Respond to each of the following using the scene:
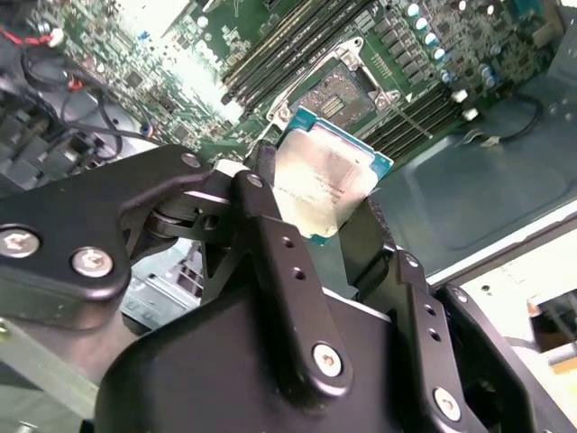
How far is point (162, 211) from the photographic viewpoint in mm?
103

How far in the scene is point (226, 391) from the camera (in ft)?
0.191

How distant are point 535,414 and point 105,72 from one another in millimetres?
350

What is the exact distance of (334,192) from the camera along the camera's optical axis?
0.153m

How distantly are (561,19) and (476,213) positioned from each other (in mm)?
146

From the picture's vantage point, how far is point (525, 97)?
28.8 cm

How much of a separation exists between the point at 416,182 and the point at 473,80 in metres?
0.097

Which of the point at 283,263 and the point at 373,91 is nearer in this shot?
the point at 283,263

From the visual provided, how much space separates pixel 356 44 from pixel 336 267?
18.8 centimetres

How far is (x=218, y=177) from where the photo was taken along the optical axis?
4.68 inches

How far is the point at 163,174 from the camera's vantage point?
97 mm

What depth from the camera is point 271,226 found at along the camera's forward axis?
93mm

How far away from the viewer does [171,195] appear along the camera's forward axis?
0.099 meters

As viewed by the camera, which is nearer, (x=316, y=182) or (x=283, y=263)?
(x=283, y=263)

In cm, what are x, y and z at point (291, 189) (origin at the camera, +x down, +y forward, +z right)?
(-1.0, 15.3, 0.2)

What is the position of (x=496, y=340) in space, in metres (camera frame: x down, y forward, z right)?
(0.036, 0.100, 0.059)

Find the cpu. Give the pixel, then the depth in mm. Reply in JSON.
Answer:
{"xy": [326, 172], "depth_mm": 148}

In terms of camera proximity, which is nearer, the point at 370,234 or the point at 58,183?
the point at 58,183
